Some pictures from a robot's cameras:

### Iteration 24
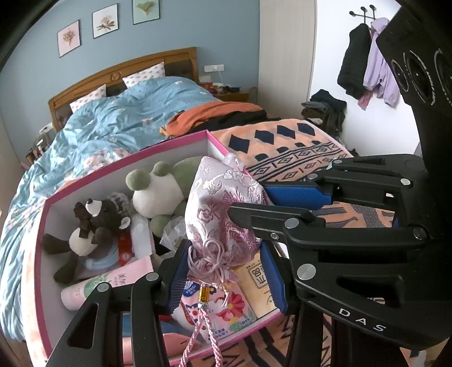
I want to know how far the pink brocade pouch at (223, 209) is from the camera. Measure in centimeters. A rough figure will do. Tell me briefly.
The pink brocade pouch at (223, 209) sits about 11 cm away.
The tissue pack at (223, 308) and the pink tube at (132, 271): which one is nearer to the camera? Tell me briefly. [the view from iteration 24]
The tissue pack sits closer.
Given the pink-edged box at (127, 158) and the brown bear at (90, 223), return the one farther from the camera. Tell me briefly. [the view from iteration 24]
The pink-edged box sits farther back.

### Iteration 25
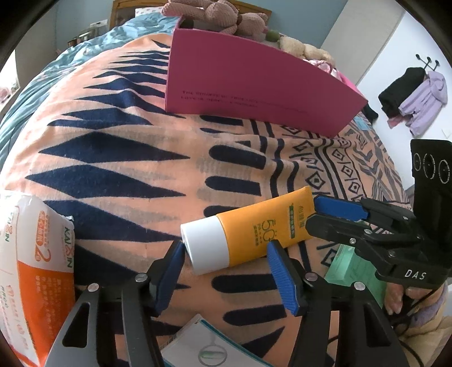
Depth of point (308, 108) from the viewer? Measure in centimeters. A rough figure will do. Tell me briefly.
20 cm or so.
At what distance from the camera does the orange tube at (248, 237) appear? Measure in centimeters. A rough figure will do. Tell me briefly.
Around 12 cm.
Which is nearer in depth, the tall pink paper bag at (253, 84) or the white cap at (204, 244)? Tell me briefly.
The white cap is closest.
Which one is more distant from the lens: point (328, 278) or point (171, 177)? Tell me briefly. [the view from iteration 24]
That would be point (171, 177).
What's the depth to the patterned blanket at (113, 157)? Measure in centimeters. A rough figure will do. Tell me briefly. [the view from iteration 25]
The patterned blanket at (113, 157) sits about 14 cm away.
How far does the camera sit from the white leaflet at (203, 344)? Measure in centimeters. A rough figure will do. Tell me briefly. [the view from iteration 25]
The camera is 8 cm from the white leaflet at (203, 344).
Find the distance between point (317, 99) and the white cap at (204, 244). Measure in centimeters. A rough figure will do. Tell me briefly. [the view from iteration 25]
Around 23 cm, point to point.
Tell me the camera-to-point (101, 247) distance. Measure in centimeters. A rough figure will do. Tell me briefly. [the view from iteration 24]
Somewhere near 20 cm.
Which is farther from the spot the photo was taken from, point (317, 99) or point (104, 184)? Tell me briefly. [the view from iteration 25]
That's point (317, 99).
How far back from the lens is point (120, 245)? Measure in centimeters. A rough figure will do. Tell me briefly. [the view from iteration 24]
21 cm or so.
